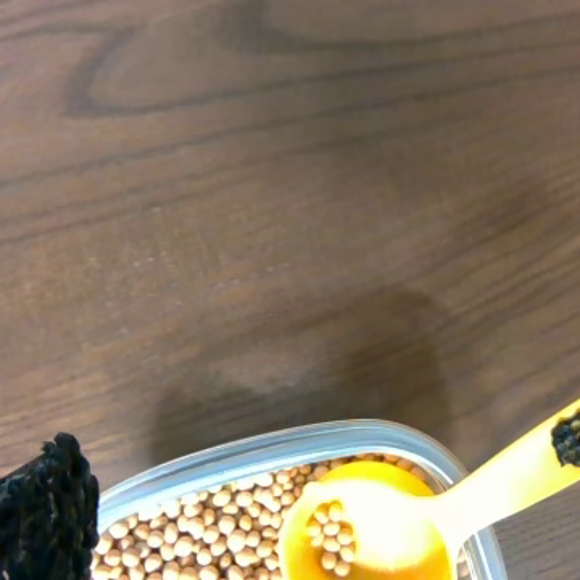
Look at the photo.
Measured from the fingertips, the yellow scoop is 3.9 in away.
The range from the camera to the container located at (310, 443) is 7.3 in.
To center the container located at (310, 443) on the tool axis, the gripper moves 0.4 in left and 2.2 in down.
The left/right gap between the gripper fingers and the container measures 0.4 in left.
